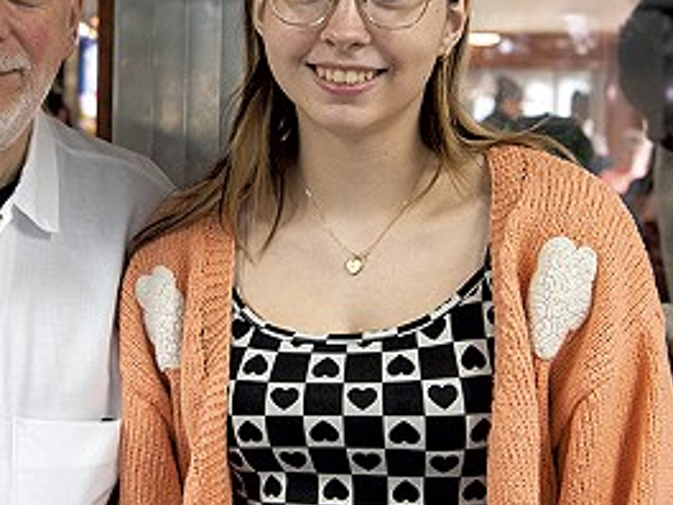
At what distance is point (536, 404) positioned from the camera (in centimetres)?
173

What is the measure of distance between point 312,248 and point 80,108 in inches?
379

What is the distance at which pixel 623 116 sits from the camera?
8.70 ft

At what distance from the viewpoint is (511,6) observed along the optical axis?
2.65 meters

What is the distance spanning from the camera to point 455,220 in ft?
6.25

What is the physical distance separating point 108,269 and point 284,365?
0.34m

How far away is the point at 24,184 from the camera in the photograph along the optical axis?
1.91m

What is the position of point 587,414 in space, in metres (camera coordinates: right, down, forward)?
(0.30, 0.19, 1.76)

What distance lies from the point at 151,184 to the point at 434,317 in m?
0.56

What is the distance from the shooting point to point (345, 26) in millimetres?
1774

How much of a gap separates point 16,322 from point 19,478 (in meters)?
0.20

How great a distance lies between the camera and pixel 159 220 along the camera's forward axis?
2.01 metres

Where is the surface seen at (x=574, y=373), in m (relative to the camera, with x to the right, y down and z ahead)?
(0.29, 0.15, 1.77)

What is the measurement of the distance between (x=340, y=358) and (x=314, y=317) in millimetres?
89

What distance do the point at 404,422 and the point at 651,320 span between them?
0.34 meters

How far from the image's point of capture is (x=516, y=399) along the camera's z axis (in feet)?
5.62

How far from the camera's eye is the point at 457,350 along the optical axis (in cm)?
178

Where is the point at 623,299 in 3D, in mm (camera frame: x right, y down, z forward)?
(346, 56, 1789)
